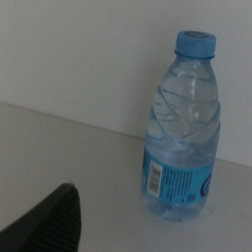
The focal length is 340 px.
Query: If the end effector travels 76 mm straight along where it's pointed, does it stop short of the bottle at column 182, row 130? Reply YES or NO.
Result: YES
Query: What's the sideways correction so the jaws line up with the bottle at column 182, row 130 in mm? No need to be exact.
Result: 18 to the right
